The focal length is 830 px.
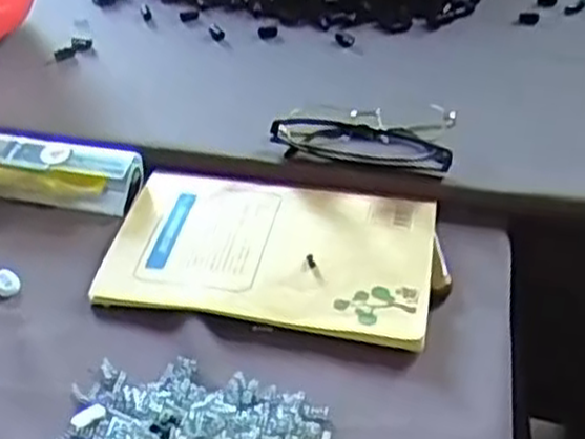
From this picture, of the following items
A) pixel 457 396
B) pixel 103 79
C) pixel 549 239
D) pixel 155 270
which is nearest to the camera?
pixel 457 396

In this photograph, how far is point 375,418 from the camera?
460mm

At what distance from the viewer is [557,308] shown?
2.181ft

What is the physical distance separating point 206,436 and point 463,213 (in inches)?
10.42

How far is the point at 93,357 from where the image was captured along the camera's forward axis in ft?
1.601

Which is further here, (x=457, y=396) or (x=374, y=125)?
(x=374, y=125)

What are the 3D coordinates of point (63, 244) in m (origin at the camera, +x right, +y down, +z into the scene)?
(-0.158, 0.017, 0.568)

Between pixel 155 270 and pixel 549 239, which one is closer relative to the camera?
pixel 155 270

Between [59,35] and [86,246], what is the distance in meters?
0.352

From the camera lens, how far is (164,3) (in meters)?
0.853

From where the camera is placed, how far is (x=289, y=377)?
47.3 cm

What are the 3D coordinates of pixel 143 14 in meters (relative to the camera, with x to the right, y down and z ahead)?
(-0.151, -0.208, 0.837)

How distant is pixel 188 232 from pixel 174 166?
7.7 cm

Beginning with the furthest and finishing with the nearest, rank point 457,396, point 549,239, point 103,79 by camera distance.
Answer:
point 103,79 → point 549,239 → point 457,396

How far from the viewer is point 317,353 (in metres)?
0.493

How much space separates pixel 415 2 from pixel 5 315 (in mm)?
511

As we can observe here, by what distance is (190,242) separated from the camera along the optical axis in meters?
0.556

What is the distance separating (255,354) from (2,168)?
0.247 metres

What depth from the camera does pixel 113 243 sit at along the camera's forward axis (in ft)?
1.860

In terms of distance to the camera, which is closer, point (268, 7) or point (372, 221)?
point (372, 221)

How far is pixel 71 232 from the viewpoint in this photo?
58.0 centimetres

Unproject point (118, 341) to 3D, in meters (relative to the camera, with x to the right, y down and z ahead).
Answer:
(-0.105, 0.074, 0.498)

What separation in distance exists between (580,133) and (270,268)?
1.072 ft
